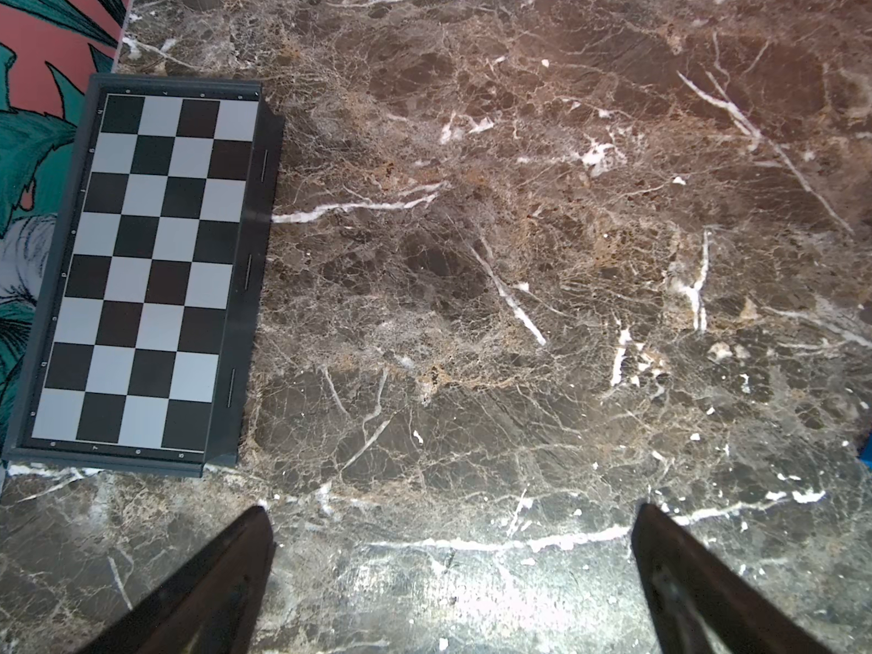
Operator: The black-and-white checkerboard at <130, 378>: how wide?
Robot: 10.9 cm
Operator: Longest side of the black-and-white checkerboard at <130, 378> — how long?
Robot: 22.0 cm
